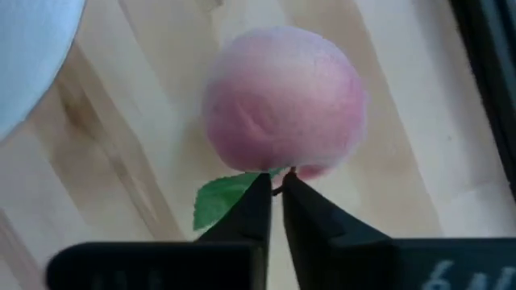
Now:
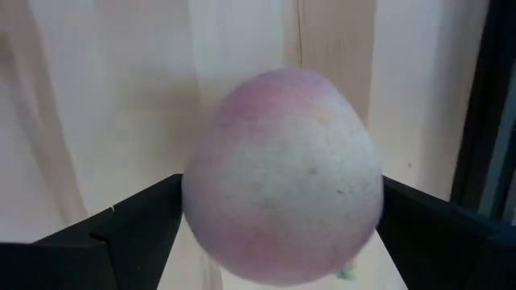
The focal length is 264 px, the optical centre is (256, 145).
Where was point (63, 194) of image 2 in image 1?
hidden
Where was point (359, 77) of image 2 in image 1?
[379, 83]
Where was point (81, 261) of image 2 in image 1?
on the gripper
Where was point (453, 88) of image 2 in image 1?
[458, 60]
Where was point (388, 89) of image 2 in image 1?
[405, 82]
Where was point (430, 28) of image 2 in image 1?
[417, 26]
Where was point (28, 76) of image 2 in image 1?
[135, 178]
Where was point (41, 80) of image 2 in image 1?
[144, 178]
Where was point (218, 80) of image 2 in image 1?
hidden
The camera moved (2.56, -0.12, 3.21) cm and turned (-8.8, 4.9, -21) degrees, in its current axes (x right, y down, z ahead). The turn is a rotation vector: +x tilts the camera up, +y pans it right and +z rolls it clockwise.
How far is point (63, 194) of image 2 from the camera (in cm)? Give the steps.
In image 1: hidden, so can't triangulate
Depth: about 15.9 cm
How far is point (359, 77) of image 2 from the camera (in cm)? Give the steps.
In image 1: (379, 83)
Lens distortion: small
With the camera's turn undone = (379, 83) rotated by (8.8, -4.9, 21) degrees = (378, 88)
Parallax in x = 378 - 359 = 19 px
Pixels from centre = 378 - 256 = 122 px
Depth = (focal length * move right - pixels from centre * move ahead) / parallax = (264 * 2.56 - 122 * 3.21) / 19 = (675.84 - 391.62) / 19 = 284.22 / 19 = 15.0 cm
